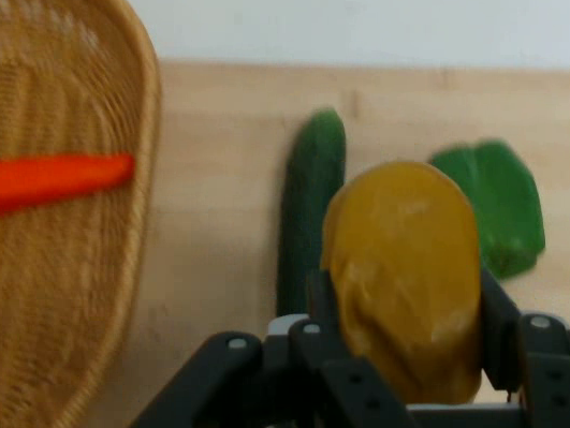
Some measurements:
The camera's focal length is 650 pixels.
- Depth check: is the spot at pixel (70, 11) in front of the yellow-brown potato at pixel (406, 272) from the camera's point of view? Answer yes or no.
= no
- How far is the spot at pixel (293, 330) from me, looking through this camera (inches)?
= 5.8
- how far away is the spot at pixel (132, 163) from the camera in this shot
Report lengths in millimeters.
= 404
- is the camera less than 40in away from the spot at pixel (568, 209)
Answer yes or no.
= yes
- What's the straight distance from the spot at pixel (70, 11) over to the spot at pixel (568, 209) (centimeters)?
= 34.7
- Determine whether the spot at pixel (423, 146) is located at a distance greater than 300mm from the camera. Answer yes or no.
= yes
